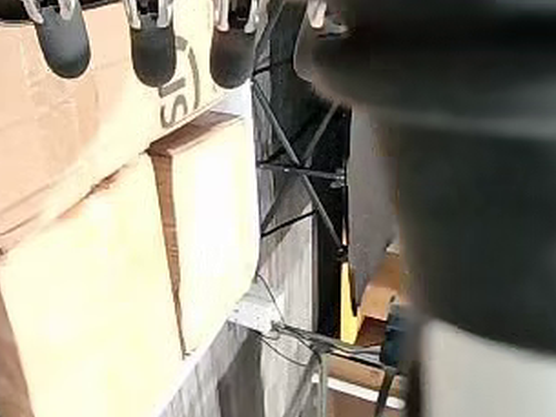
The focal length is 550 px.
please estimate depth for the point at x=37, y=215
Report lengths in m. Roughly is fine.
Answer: Depth: 0.30 m.
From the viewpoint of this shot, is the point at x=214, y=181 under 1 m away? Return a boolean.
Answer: True
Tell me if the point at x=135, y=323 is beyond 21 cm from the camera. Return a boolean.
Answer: True
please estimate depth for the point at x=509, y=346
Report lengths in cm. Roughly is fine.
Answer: Close to 6 cm.
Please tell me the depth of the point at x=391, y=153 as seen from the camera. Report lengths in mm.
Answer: Around 63 mm.
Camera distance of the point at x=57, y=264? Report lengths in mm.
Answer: Its depth is about 322 mm.
